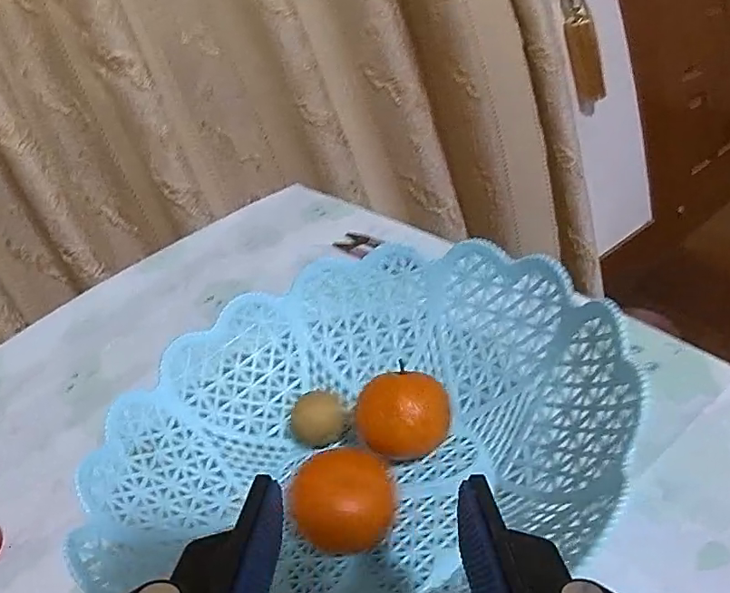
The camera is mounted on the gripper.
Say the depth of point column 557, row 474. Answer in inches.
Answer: I'd estimate 6.9 inches.
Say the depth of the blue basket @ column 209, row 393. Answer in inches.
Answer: I'd estimate 10.2 inches.
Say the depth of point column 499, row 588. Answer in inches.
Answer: I'd estimate 3.1 inches.
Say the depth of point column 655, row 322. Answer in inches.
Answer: I'd estimate 51.6 inches.
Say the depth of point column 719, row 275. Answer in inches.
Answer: I'd estimate 54.3 inches.
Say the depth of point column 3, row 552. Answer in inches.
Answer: I'd estimate 9.9 inches.
